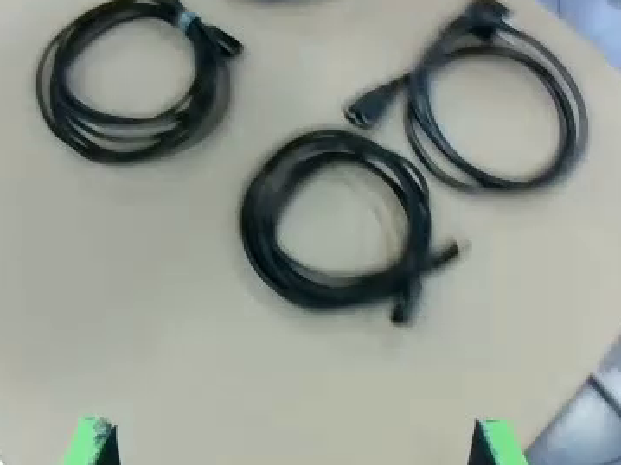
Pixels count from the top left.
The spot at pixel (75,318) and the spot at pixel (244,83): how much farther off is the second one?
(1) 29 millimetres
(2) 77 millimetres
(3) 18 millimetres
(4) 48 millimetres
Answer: 2
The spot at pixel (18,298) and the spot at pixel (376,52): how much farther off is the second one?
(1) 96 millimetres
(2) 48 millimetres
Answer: 1
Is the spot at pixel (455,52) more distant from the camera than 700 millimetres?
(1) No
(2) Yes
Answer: 1
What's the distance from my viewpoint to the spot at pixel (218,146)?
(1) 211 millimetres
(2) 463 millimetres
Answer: 2
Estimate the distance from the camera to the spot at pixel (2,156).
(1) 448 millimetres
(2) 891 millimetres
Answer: 1
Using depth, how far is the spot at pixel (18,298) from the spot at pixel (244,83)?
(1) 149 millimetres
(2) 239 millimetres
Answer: 2
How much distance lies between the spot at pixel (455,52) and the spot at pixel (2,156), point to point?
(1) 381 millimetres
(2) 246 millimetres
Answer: 1
